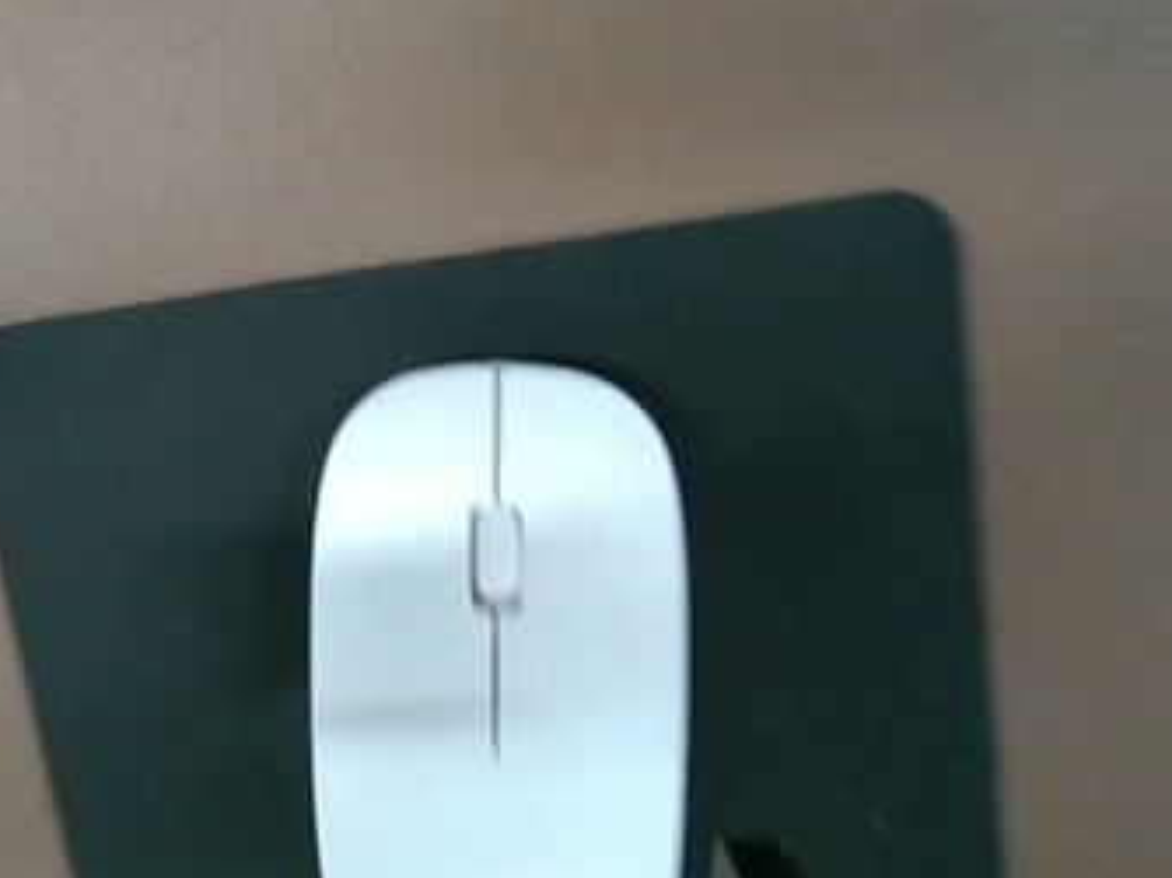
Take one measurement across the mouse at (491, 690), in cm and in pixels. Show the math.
True size ~ 5.6 cm
Edges: (313, 690), (687, 690)
Size in the image = 687 - 313 = 374 px
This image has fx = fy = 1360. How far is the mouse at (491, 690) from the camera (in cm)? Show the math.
Depth = focal length * true size / size in the image = 1360 * 5.6 / 374 = 20.4 cm
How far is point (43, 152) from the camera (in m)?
0.214
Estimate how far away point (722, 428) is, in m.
0.213
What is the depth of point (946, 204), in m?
0.205
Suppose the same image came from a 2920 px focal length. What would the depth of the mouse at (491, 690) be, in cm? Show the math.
Depth = focal length * true size / size in the image = 2920 * 5.6 / 374 = 43.7 cm
